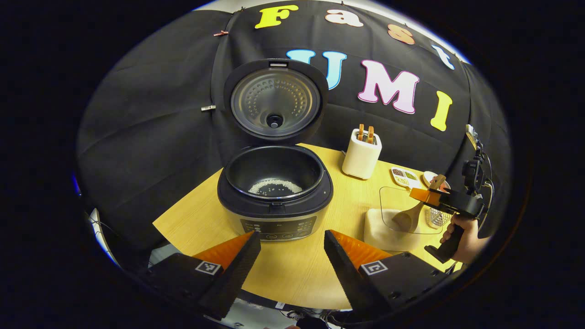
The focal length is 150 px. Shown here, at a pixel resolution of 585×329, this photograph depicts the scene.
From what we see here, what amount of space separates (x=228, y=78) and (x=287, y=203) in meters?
0.298

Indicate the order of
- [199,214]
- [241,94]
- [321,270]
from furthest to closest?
1. [199,214]
2. [241,94]
3. [321,270]

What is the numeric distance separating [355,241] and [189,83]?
1.027 m

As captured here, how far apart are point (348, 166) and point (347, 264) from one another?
507mm

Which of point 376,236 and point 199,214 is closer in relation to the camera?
point 376,236

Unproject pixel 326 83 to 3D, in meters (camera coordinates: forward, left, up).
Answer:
(0.251, -0.068, 0.196)

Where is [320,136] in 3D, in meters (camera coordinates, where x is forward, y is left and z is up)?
(0.809, -0.155, 0.199)

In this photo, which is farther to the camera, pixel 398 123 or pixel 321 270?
pixel 398 123

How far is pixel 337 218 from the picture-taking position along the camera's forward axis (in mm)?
366

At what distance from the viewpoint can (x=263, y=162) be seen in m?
0.389

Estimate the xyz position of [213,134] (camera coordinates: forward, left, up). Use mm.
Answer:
(910, 565, 262)

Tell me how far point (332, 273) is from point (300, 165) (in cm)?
30.9

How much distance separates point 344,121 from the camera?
2.385 feet

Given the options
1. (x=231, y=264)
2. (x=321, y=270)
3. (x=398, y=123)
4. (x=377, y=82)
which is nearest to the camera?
(x=231, y=264)

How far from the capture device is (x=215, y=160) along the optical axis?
99.5 centimetres

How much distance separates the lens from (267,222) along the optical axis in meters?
0.210

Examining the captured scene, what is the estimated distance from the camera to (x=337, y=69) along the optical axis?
592 mm

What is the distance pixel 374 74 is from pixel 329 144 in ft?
1.781

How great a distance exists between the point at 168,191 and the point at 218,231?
666 millimetres

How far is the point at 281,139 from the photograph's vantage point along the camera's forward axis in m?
0.376

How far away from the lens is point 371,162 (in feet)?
1.595

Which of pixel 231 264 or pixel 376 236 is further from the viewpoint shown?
pixel 376 236

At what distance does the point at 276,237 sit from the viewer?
9.96 inches
